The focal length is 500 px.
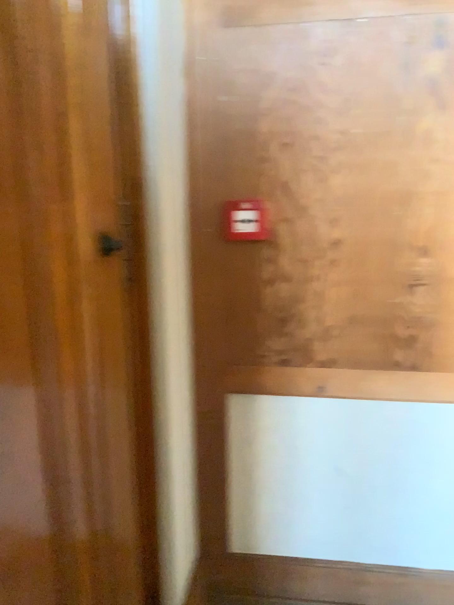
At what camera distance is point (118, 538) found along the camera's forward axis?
1365mm

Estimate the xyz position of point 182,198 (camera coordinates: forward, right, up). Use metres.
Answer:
(1.59, -0.14, 0.31)

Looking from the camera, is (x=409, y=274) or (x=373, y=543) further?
(x=373, y=543)

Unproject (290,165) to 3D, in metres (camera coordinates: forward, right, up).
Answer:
(1.62, 0.21, 0.42)

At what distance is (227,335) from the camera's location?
1.76 meters

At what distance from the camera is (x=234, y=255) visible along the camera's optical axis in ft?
5.60

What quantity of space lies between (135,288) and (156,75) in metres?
0.60

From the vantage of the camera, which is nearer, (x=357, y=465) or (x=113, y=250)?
(x=113, y=250)

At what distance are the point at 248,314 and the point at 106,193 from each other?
0.70m

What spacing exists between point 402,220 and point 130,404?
40.0 inches

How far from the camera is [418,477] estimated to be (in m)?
1.79

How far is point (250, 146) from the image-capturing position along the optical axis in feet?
5.34

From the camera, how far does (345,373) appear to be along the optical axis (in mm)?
1728

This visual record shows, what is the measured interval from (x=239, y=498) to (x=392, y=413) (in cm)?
66

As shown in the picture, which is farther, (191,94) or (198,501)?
(198,501)

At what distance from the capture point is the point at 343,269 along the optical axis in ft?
5.45

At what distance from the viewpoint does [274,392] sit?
1.79 m

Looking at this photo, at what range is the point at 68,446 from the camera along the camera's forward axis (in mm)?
1071

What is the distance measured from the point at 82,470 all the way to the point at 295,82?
1265mm

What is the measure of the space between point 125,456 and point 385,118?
4.16 feet

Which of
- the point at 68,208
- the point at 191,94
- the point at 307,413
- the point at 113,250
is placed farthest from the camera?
the point at 307,413

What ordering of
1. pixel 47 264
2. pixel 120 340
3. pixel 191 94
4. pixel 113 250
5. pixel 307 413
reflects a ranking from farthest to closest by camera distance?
pixel 307 413
pixel 191 94
pixel 120 340
pixel 113 250
pixel 47 264

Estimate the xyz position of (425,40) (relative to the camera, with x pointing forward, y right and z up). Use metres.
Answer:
(1.50, 0.60, 0.76)
